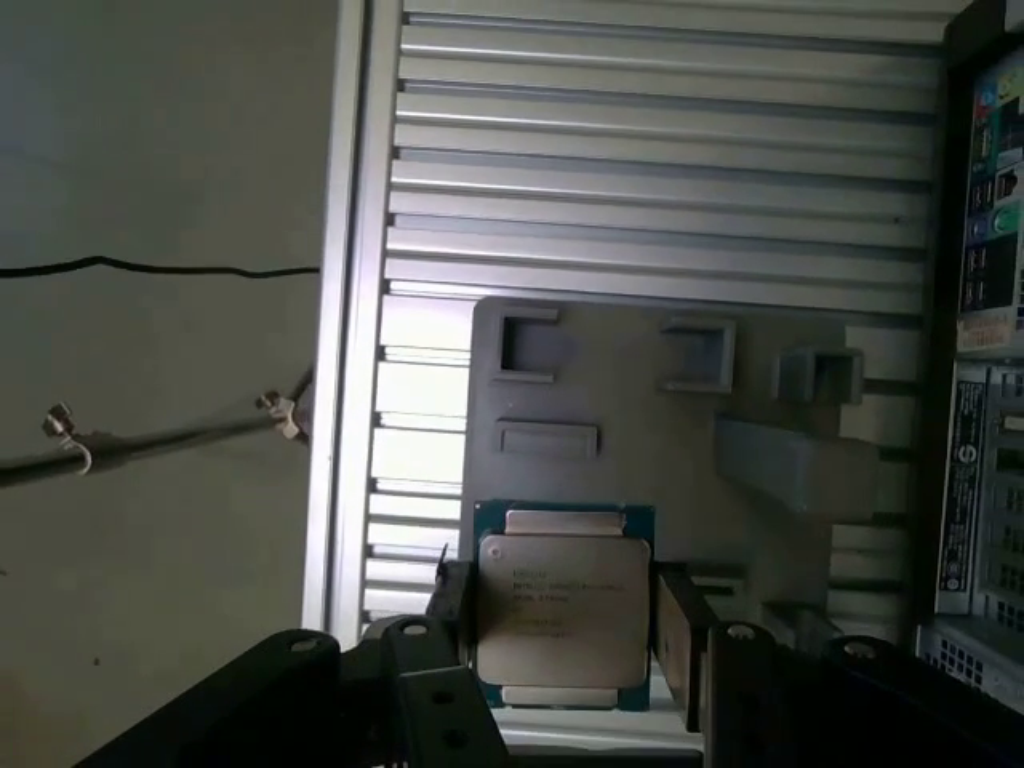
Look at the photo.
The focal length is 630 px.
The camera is 14.8 inches above the table.
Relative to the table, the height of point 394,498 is 0.0 inches.
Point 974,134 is 0.9 inches above the table.
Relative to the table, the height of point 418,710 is 11.3 inches.
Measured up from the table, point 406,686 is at 11.0 inches.
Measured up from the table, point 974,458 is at 0.8 inches.
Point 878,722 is 10.8 inches above the table.
